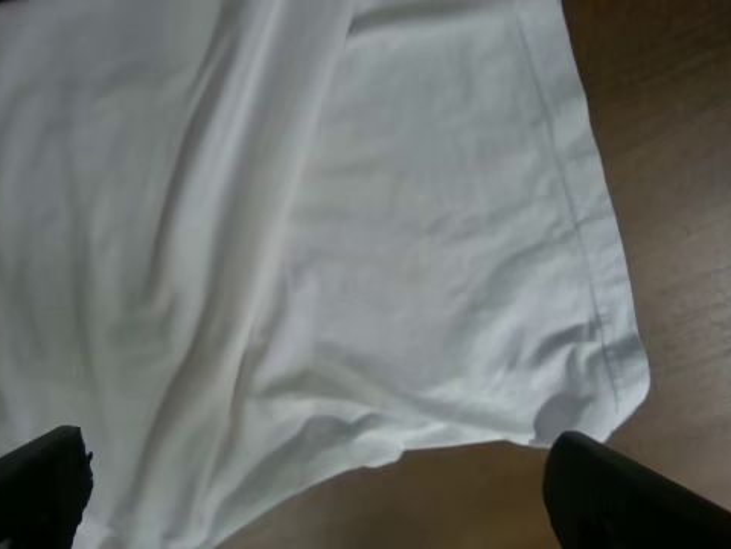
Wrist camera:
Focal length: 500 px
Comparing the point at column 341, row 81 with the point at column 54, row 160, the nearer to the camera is the point at column 341, row 81.
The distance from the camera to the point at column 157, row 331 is 35.6 centimetres.
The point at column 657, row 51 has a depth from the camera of 25.3 centimetres.
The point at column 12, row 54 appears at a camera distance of 29.9 centimetres.
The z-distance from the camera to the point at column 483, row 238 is 29.7 centimetres.
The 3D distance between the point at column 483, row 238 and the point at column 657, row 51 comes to 12.2 centimetres.
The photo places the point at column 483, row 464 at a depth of 35.2 centimetres.
